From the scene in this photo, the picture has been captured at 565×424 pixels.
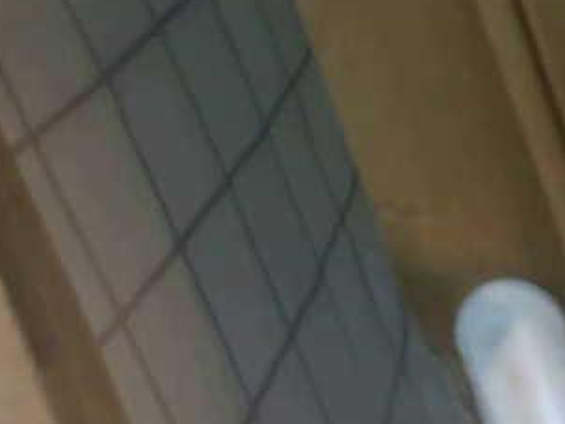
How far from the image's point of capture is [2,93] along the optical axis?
0.655 feet

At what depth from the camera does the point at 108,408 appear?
0.687 ft

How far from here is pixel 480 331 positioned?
108 mm

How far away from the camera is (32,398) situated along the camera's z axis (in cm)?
21.0

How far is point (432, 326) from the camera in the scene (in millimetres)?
164

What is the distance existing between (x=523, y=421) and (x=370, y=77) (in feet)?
0.169

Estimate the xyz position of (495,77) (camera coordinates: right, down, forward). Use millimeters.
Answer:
(28, -17, 143)

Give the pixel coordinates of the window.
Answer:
(190, 251)

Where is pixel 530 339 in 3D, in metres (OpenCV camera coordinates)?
(0.033, 0.017, 0.150)

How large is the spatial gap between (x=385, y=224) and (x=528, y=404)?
0.106 ft

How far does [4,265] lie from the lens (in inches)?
8.09

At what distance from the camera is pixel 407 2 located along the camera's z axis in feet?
0.484

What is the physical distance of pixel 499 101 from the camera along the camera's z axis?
5.68 inches
